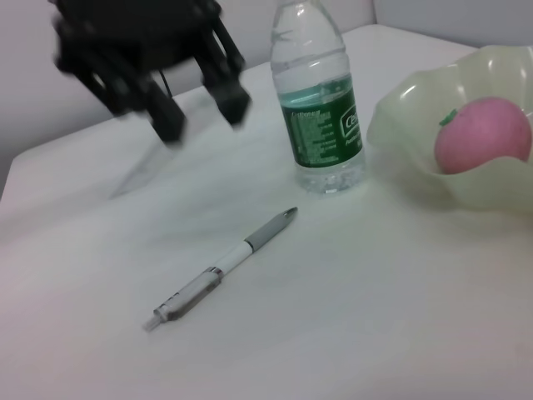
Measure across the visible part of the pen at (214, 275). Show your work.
True size ≈ 14.8 cm
Endpoints: (146, 329), (296, 212)
Size in pixels = √((296 − 146)² + (329 − 212)²) = 190 px
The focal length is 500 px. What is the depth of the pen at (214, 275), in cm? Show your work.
Distance = focal length × true size / size in pixels = 500 × 14.8 / 190 = 38.9 cm
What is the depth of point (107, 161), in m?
0.628
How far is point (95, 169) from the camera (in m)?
0.613
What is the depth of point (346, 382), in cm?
26.9
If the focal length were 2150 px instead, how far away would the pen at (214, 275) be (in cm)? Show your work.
Distance = focal length × true size / size in pixels = 2150 × 14.8 / 190 = 167.5 cm
